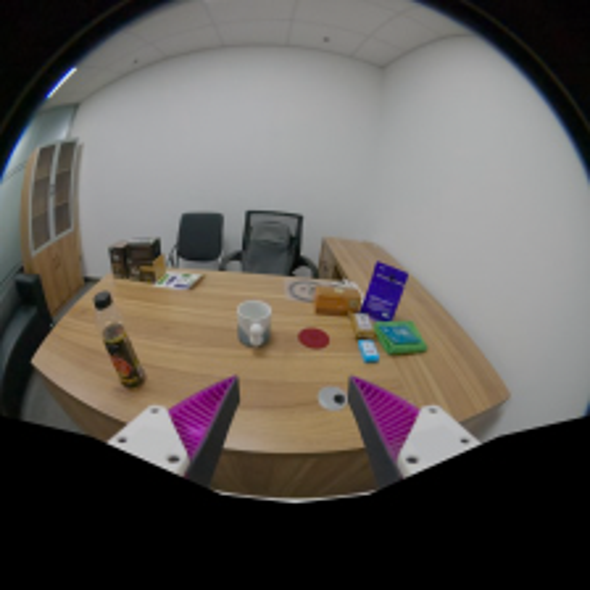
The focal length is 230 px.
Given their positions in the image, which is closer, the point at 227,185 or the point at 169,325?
the point at 169,325

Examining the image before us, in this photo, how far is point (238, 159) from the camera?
5.392 ft

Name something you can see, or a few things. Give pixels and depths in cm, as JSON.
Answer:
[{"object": "desk", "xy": [185, 356], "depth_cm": 52.0}, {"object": "teal box", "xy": [401, 338], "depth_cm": 65.5}, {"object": "purple card", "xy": [388, 288], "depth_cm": 74.3}, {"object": "white grey mug", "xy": [254, 322], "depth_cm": 55.5}, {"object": "bottle", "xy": [117, 346], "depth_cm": 34.0}]

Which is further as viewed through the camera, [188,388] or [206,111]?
[206,111]

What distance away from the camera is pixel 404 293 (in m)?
1.025

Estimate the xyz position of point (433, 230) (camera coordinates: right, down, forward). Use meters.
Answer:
(0.762, -0.352, 1.083)

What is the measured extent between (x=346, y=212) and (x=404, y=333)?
1.539 metres

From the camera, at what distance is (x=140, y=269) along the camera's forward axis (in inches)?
30.37

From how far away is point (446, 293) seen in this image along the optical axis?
38.79 inches

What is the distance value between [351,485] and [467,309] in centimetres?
86.8

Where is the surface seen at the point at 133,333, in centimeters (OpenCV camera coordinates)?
(-48.3, 11.7, 54.5)

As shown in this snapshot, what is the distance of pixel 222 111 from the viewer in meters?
1.400

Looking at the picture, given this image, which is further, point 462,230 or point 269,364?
point 462,230

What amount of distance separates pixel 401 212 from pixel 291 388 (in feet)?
4.641

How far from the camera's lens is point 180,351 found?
20.96 inches

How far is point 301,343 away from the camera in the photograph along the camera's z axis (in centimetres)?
63.7

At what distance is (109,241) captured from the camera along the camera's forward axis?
1.779m

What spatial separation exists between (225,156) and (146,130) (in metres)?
0.925
